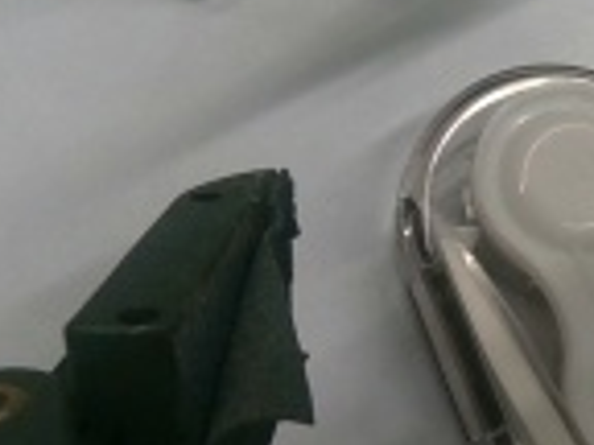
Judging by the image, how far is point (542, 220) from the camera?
111 millimetres

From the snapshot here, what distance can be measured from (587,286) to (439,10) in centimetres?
5.4

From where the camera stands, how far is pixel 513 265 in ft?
0.358

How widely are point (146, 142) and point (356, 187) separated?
3.0cm

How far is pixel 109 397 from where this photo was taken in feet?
0.240

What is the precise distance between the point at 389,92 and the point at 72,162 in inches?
1.81

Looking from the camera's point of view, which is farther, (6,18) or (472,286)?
(6,18)

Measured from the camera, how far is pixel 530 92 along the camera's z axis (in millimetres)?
117

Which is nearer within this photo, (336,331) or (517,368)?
(517,368)

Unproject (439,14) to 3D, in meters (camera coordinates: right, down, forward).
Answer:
(0.022, -0.032, 0.140)

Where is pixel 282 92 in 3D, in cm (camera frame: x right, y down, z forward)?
(-0.1, -1.9, 13.7)

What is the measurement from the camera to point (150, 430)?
0.241 feet

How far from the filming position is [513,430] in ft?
0.342

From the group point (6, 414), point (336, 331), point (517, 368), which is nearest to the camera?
point (6, 414)

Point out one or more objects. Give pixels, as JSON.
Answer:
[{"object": "small clear oval case", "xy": [575, 311]}]

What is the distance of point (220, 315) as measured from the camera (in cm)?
8.3

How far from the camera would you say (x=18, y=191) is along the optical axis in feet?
0.438

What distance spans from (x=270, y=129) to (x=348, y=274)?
0.080ft
